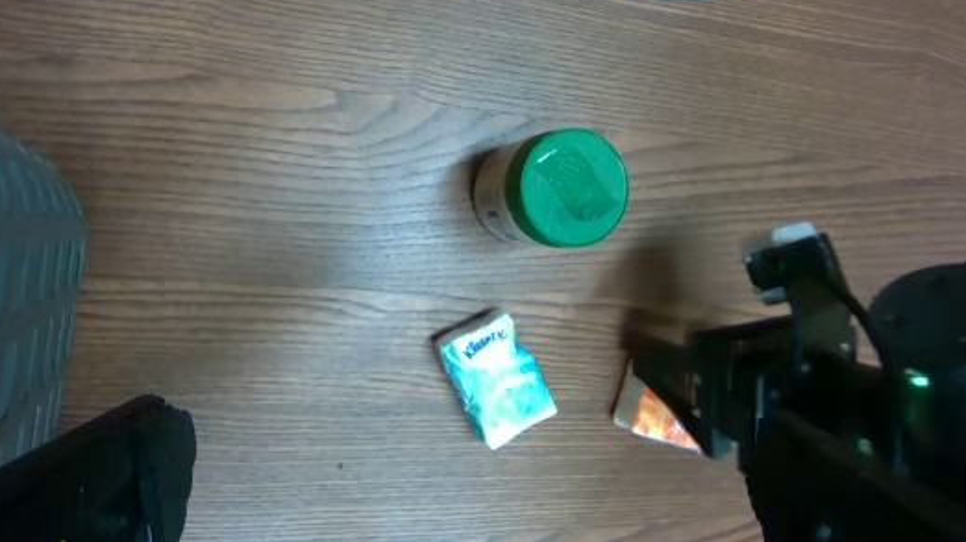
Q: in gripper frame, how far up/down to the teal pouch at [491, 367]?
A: down 17.1cm
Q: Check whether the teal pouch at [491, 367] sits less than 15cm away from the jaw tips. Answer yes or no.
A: no
